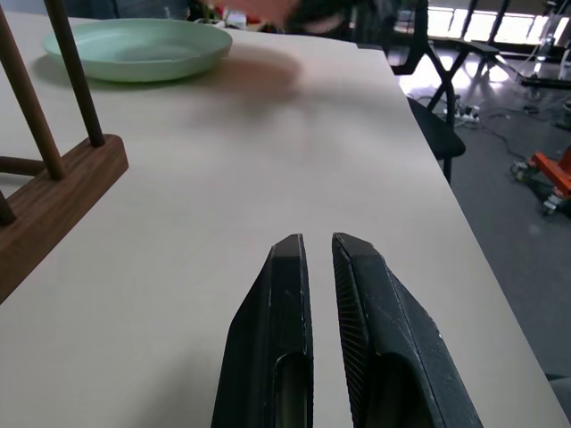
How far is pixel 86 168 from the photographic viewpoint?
0.190m

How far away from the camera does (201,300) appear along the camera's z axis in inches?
5.90

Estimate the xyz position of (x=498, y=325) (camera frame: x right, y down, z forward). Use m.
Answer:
(0.094, 0.048, 0.154)

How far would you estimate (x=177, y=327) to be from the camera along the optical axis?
13.9 cm

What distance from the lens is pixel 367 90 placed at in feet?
1.248

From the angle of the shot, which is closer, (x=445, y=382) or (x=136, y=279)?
(x=445, y=382)

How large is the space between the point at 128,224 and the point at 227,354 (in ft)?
0.468

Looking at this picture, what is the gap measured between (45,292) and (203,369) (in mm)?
80

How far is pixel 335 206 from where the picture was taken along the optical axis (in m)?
0.211

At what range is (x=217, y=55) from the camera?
0.372 metres

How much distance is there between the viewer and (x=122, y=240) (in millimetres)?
176

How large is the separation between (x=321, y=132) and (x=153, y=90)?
170 millimetres

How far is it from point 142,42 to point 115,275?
0.396 meters

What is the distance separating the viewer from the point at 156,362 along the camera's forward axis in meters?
0.127

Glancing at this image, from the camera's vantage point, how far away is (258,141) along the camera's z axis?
10.57 inches

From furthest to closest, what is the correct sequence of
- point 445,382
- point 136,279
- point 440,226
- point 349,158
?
point 349,158 → point 440,226 → point 136,279 → point 445,382

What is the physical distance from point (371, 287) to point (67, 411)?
0.108 m

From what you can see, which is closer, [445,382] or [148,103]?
[445,382]

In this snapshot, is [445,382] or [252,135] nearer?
[445,382]

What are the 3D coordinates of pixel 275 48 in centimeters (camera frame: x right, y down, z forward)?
(-1.4, -23.4, 48.6)

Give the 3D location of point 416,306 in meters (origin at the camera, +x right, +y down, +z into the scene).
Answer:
(0.026, 0.018, 0.070)

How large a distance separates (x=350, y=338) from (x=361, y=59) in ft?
1.570

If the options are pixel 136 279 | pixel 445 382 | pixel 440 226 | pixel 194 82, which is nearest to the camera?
pixel 445 382
